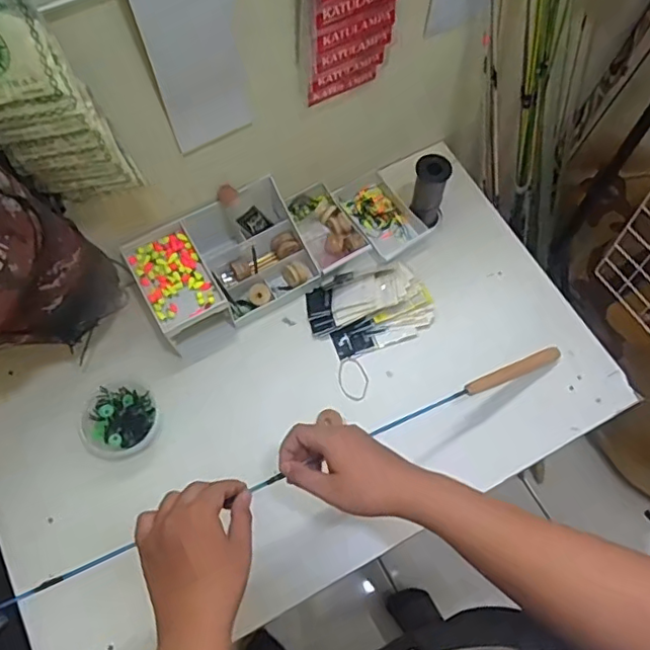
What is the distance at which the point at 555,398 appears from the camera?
0.798 meters

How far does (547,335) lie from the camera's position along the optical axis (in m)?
0.827

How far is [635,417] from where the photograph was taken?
1265 millimetres

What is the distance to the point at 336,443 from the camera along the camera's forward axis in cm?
56.1

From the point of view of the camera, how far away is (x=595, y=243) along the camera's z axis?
1167 mm

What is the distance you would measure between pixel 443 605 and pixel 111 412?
3.013ft

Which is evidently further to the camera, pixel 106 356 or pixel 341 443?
pixel 106 356

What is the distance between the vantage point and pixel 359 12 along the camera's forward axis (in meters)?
0.624

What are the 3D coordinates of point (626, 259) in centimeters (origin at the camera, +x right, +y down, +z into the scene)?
(53.1, -11.5, 103.9)

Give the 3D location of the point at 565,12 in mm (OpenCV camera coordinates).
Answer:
(301, -391, 739)

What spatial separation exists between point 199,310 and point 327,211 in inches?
9.76

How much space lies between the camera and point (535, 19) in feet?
2.338

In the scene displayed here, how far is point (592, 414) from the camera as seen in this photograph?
78.5cm

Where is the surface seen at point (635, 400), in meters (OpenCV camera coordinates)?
(0.414, 0.101, 0.787)

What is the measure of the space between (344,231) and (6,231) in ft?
1.536

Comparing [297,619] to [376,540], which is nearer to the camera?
[376,540]

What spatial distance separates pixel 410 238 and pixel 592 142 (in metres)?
0.444

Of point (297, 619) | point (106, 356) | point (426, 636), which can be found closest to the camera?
point (106, 356)

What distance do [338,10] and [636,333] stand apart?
2.775 feet

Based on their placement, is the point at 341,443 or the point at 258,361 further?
the point at 258,361

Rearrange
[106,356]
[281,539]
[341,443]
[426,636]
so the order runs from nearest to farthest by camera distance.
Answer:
[341,443]
[281,539]
[106,356]
[426,636]

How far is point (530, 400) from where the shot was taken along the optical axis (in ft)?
2.639

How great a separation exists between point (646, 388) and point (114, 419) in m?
1.017
